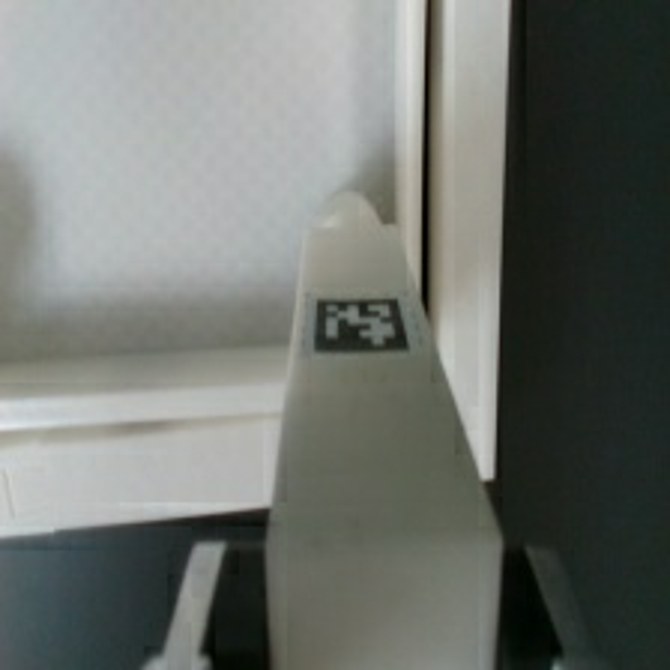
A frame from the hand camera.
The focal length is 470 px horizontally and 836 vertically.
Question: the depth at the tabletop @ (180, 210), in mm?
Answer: 191 millimetres

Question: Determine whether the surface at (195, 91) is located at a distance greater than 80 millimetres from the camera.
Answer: yes

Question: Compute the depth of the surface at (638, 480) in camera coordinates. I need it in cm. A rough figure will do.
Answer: 22 centimetres

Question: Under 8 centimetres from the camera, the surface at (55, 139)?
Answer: no

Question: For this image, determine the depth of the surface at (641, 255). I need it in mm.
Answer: 197 millimetres

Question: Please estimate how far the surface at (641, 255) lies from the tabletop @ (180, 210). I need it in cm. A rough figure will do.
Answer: 19 centimetres

